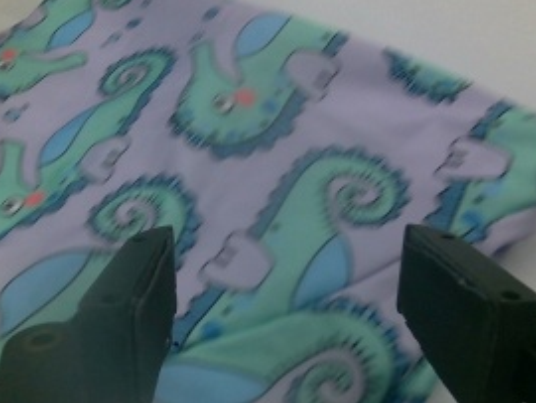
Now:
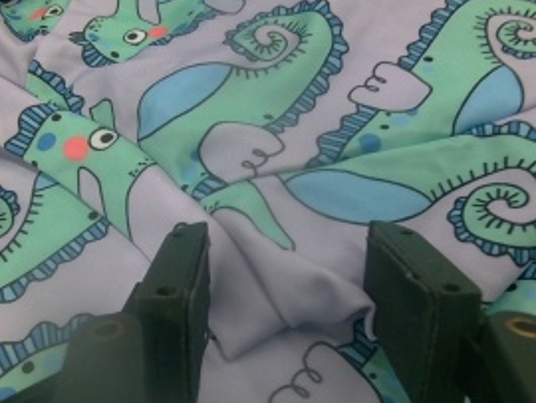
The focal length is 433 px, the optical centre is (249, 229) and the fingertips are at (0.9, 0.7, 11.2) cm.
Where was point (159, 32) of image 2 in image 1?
[35, 200]
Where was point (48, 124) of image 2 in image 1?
out of view
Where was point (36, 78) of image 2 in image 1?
out of view
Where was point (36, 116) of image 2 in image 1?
out of view
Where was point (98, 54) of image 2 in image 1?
out of view
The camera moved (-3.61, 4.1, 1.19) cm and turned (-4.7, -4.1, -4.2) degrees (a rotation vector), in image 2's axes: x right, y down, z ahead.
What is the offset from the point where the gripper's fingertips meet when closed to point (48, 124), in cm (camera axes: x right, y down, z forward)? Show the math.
Same point in image 1: out of view, so can't triangulate
Depth ≈ 13.7 cm
Right of the camera = (x - centre x) × depth / focal length = (48 - 249) × 13.7 / 433 = -6.4 cm
Down from the camera = (y - centre y) × depth / focal length = (124 - 229) × 13.7 / 433 = -3.3 cm
Offset = (right, down, depth) - fingertips = (-6.4, -3.3, 13.7) - (0.9, 0.7, 11.2) = (-7.3, -4.0, 2.5) cm
Would the fingertips close on that exact spot? no
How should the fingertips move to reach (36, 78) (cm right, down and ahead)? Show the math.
Same point in image 1: out of view, so can't triangulate
Depth ≈ 15.6 cm
Right of the camera = (x - centre x) × depth / focal length = (36 - 249) × 15.6 / 433 = -7.7 cm
Down from the camera = (y - centre y) × depth / focal length = (78 - 229) × 15.6 / 433 = -5.4 cm
Offset = (right, down, depth) - fingertips = (-7.7, -5.4, 15.6) - (0.9, 0.7, 11.2) = (-8.6, -6.1, 4.4) cm
Would the fingertips close on that exact spot? no
